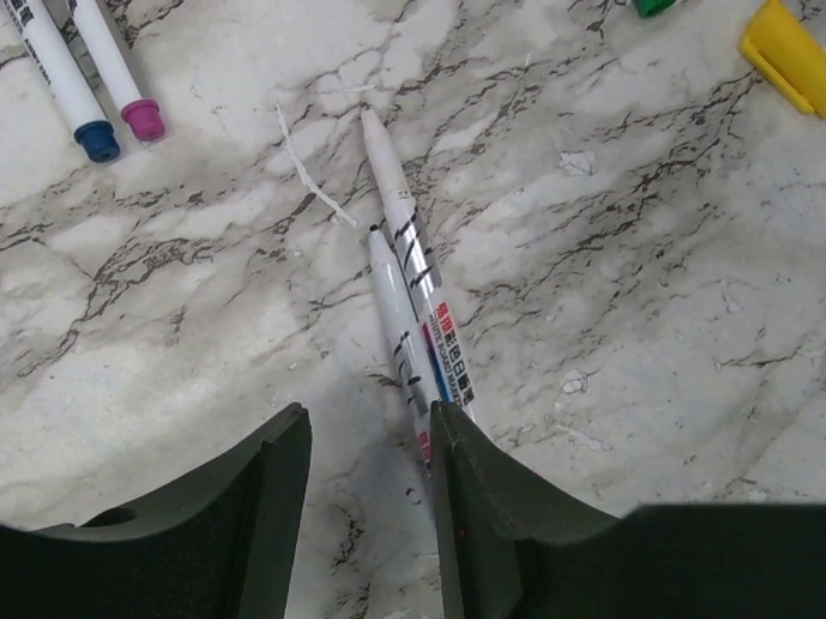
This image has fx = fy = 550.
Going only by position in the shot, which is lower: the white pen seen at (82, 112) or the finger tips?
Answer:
The finger tips are lower in the shot.
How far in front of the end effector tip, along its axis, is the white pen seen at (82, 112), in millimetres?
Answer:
I'd say 65mm.
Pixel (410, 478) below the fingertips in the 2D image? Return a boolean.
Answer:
True.
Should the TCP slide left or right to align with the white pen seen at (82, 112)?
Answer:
Pretty sure it's left.
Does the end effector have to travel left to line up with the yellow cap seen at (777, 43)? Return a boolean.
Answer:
False
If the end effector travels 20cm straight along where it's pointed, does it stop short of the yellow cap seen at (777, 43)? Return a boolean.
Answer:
False
